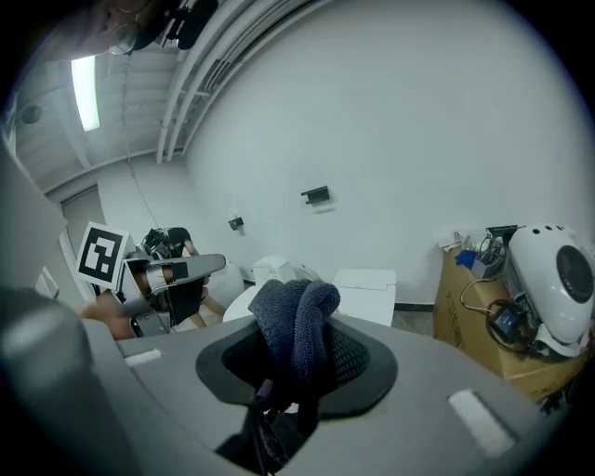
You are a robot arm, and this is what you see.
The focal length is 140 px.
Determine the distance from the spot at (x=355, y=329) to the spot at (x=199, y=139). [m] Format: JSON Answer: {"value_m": 2.51}
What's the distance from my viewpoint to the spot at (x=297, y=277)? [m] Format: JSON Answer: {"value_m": 1.55}
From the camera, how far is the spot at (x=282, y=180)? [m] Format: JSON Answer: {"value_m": 1.12}
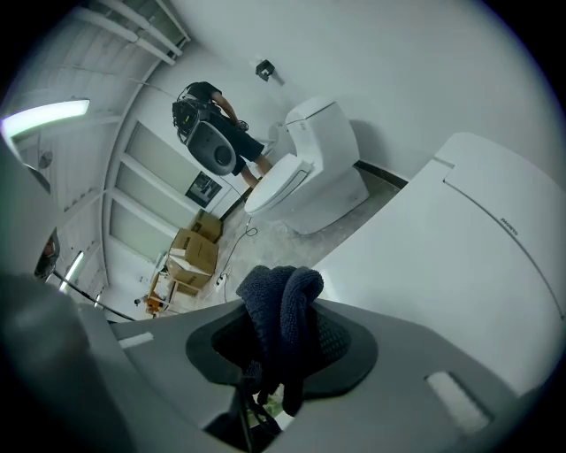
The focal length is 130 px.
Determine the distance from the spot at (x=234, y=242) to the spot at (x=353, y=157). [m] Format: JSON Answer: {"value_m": 1.61}
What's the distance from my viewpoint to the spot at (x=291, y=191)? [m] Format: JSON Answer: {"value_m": 0.64}
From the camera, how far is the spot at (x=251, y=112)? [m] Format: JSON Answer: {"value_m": 1.48}
